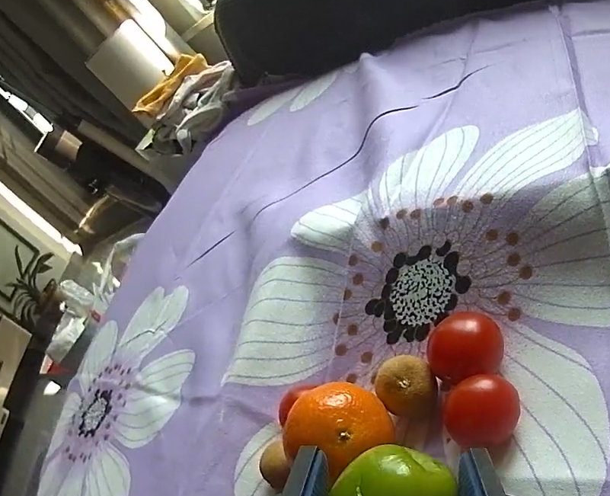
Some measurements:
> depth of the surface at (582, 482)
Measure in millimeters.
118 mm
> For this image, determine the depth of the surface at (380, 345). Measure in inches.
8.5 in
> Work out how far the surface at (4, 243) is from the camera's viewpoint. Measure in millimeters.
1943 mm
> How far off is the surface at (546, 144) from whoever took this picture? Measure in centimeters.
21.1 cm
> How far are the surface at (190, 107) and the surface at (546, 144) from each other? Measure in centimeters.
63.0 cm
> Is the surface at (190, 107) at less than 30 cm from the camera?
no
